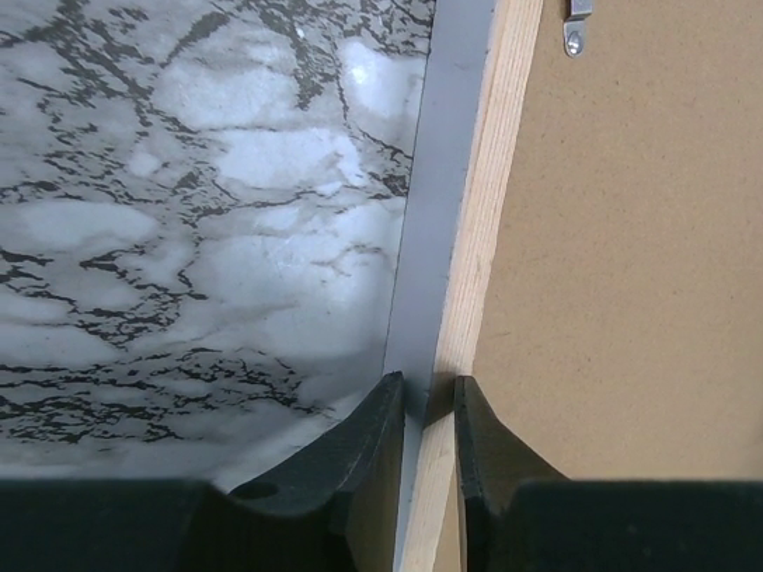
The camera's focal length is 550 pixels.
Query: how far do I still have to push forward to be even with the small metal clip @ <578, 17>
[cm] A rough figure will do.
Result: approx. 8 centimetres
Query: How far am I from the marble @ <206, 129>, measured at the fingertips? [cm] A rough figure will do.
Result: approx. 8 centimetres
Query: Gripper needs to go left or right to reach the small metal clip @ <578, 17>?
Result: right
